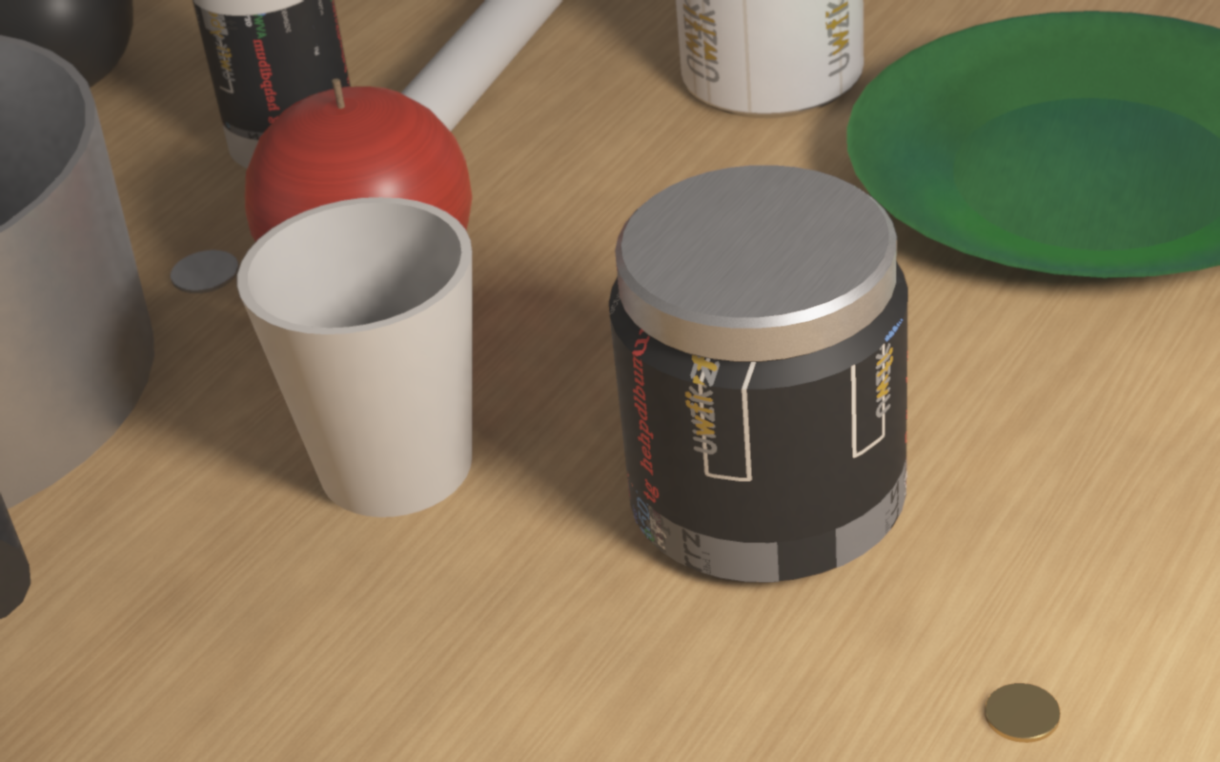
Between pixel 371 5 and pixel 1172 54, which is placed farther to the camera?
pixel 371 5

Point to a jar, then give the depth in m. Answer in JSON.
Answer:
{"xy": [762, 371], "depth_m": 0.531}

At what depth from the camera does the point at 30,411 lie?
62.8 centimetres

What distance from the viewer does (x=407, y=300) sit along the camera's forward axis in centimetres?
63.1

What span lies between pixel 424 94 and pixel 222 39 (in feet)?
0.263

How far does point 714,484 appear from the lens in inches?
21.88

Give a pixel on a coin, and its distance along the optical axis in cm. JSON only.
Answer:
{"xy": [204, 271], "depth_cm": 73.3}

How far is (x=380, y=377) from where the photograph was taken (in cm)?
57.7

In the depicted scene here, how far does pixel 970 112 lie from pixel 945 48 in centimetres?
3.2

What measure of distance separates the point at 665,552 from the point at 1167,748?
15.3 cm

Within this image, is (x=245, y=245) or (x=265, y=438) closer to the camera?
(x=265, y=438)

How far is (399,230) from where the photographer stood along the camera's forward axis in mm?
618

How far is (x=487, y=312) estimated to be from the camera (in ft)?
2.301

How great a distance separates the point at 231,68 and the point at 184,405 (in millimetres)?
155

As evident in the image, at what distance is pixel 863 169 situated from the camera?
0.715m

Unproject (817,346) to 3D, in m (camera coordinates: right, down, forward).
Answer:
(0.055, -0.009, 0.529)

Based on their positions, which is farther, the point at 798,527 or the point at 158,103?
the point at 158,103

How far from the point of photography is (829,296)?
527 mm

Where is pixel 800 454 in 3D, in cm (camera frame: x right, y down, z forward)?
(5.2, 2.0, 54.6)
